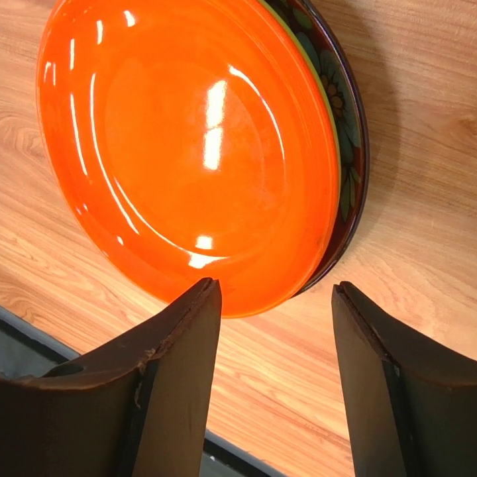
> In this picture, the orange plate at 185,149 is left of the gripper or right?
left
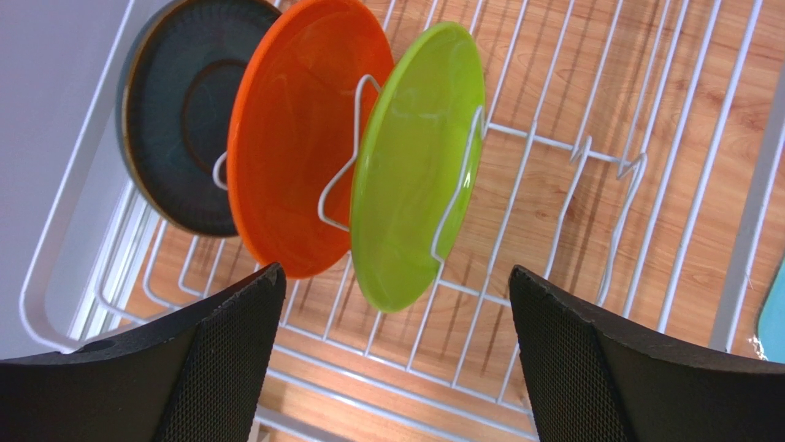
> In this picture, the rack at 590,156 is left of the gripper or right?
right
